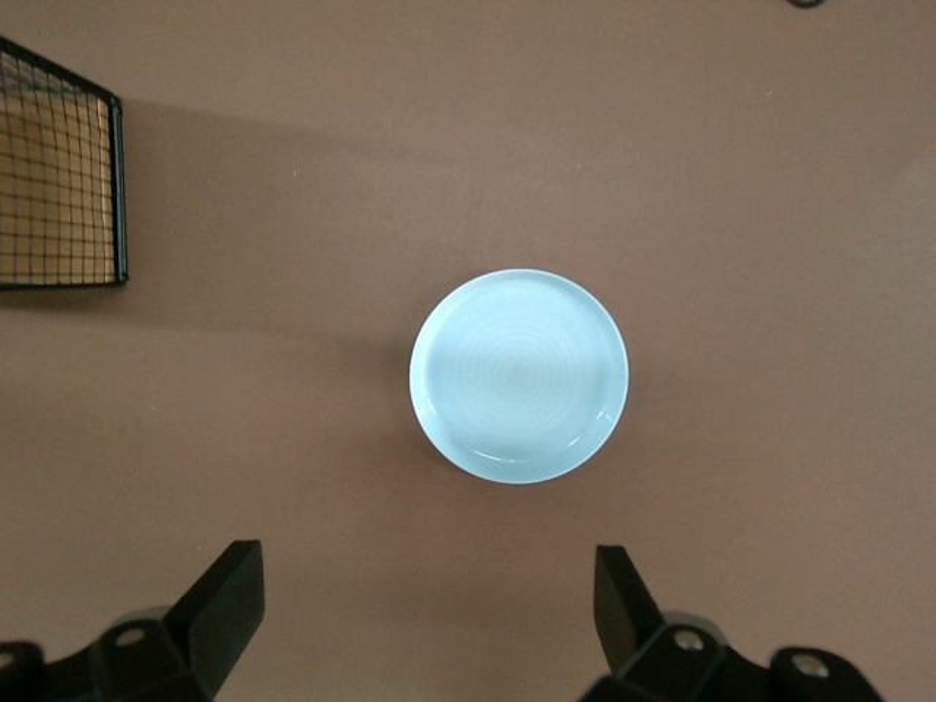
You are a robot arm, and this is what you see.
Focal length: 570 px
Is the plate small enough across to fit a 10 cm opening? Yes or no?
no
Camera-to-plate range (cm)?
49.2 cm
